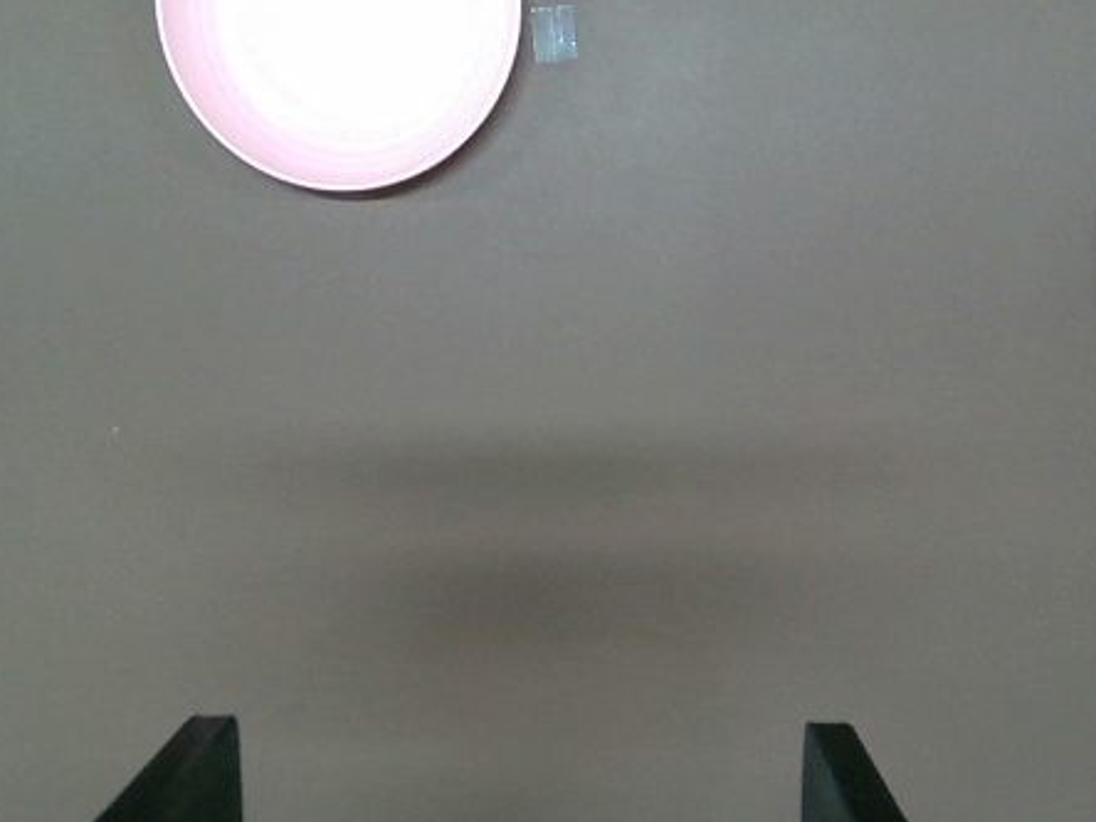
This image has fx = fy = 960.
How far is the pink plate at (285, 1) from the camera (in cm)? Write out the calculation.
Actual size ≈ 19.4 cm
Opposite edges: (156, 1), (519, 1)
Size in pixels = 519 - 156 = 363 px
Depth = focal length · actual size / size in pixels = 960 · 19.4 / 363 = 51.3 cm
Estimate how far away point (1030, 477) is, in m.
0.574
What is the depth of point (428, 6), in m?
0.530
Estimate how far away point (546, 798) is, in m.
0.607
